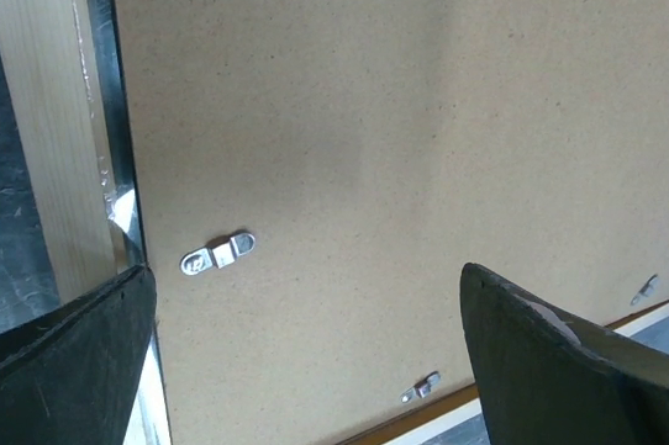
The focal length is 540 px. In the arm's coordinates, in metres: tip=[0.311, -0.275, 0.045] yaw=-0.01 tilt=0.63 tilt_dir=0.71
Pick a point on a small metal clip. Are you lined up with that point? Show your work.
Small metal clip: pixel (220, 254)
Spot straight below the gripper: (261, 234)
Error right in the picture: about -0.015 m
Error up in the picture: about -0.003 m
Picture right, in the arm's axes = (cos(yaw), sin(yaw)) = (cos(-0.01), sin(-0.01)) = (1.000, -0.010)
Picture up, in the arm's axes = (-sin(yaw), cos(yaw)) = (0.010, 1.000)
Move = error right * picture right + error up * picture up = -0.015 * (1.000, -0.010) + (-0.003) * (0.010, 1.000) = (-0.015, -0.003) m
Goal = tip + move = (0.311, -0.275) + (-0.015, -0.003) = (0.296, -0.278) m
Distance to move = sqrt((-0.015)^2 + (-0.003)^2) = 0.015 m
Lined up (within 0.02 m)? 0.015 < 0.02, so yes
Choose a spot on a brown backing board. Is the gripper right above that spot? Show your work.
Brown backing board: pixel (507, 93)
Spot straight below the gripper: (261, 234)
Error right in the picture: about 0.104 m
Error up in the picture: about 0.032 m
Picture right, in the arm's axes = (cos(yaw), sin(yaw)) = (cos(-0.01), sin(-0.01)) = (1.000, -0.010)
Picture up, in the arm's axes = (-sin(yaw), cos(yaw)) = (0.010, 1.000)
Move = error right * picture right + error up * picture up = 0.104 * (1.000, -0.010) + 0.032 * (0.010, 1.000) = (0.104, 0.031) m
Goal = tip + move = (0.311, -0.275) + (0.104, 0.031) = (0.415, -0.244) m
Distance to move = sqrt(0.104^2 + 0.031^2) = 0.109 m
Lined up (within 0.02 m)? 0.109 >= 0.02, so no
